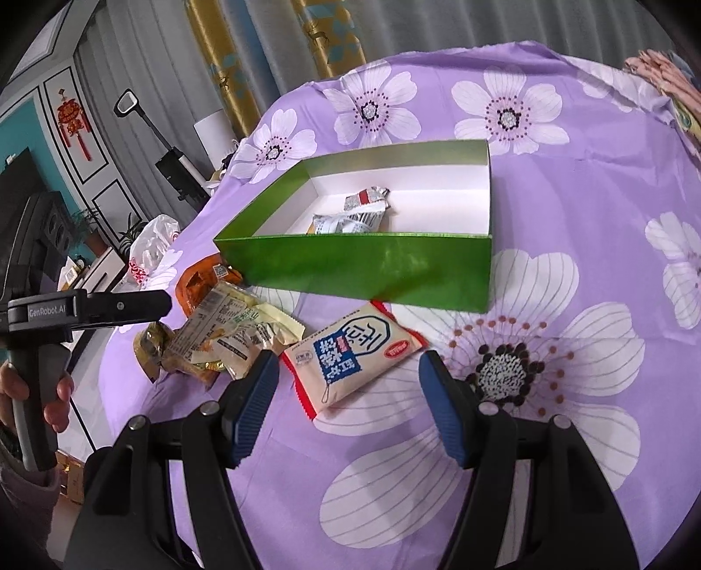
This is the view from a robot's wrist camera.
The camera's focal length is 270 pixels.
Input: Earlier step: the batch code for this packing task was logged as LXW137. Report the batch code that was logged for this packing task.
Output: LXW137
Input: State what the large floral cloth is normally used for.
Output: It is normally used to cover and protect a table.
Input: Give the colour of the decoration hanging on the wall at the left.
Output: Red
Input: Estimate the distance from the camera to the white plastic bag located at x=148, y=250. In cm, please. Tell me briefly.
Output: 69.5 centimeters.
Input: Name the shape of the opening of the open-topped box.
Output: Roughly rectangular
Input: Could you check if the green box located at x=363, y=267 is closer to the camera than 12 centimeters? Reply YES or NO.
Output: NO
